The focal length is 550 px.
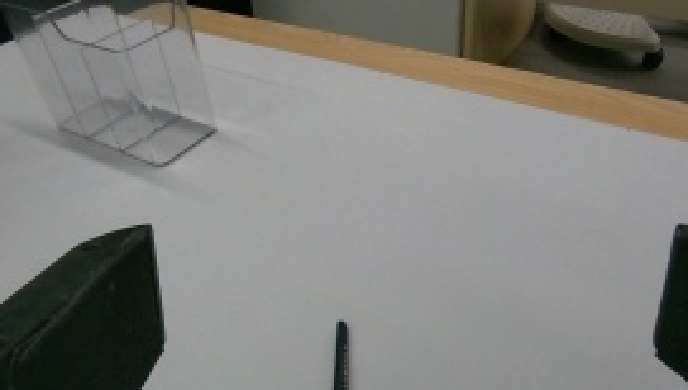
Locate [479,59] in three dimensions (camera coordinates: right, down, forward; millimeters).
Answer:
(396, -394, 1605)

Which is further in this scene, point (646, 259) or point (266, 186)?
point (266, 186)

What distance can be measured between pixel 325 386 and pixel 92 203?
0.686 feet

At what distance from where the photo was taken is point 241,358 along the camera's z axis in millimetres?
252

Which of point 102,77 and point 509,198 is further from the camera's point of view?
point 102,77

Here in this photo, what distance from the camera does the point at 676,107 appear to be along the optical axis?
431mm

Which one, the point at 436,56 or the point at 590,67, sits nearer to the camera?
the point at 436,56

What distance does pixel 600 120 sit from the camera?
42.2 centimetres

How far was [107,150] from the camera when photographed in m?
0.406

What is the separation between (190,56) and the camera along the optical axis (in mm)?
371

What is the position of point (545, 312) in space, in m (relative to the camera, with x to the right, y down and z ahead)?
(0.096, 0.056, 0.258)

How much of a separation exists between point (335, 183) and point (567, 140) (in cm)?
16.3

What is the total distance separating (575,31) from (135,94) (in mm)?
1695

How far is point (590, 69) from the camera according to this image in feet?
5.658

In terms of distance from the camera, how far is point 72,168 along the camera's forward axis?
39.1 centimetres

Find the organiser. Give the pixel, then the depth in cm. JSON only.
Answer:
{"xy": [110, 67], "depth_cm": 34.6}

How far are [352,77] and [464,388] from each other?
303 millimetres

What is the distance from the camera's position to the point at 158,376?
0.812 ft
